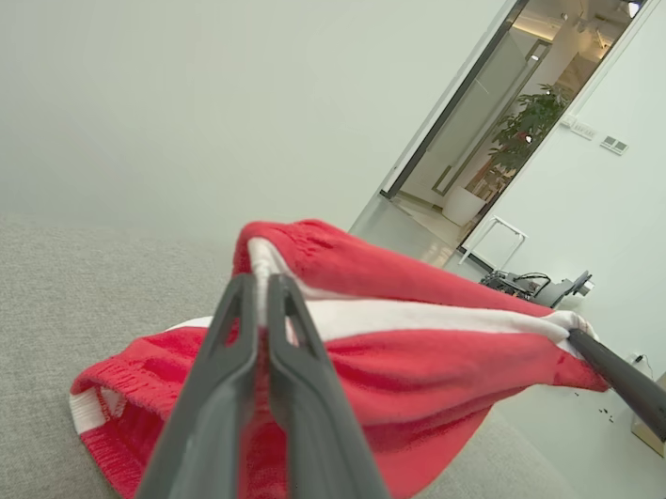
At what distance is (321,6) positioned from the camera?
2.493 feet

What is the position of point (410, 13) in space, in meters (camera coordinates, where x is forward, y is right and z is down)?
(0.916, 0.143, -0.446)

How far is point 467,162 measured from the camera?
191.18 inches

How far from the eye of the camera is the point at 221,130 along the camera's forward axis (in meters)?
0.76

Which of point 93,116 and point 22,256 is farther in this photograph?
point 93,116

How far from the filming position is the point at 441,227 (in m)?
4.46

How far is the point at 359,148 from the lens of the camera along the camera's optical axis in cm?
105.7

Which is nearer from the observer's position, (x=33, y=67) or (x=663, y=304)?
(x=33, y=67)

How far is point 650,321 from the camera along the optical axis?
3.30 m

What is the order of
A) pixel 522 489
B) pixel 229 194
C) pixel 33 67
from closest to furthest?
pixel 522 489 < pixel 33 67 < pixel 229 194

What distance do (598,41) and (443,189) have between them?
1.75m

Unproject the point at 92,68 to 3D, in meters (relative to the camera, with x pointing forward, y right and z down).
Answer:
(0.553, -0.307, -0.237)

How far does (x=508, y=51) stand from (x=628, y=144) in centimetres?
170.5

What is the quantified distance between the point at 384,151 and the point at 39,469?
1048mm

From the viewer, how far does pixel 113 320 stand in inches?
10.60

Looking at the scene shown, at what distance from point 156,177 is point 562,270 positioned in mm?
3472

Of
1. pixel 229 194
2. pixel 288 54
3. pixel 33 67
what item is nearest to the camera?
pixel 33 67

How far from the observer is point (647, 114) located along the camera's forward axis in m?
3.51

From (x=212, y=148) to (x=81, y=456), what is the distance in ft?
2.14

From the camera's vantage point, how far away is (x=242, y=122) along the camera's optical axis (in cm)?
78.3

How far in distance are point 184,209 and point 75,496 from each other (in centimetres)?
68.1

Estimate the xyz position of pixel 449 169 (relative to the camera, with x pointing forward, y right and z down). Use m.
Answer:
(4.951, 1.147, -0.806)

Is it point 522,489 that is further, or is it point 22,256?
point 522,489
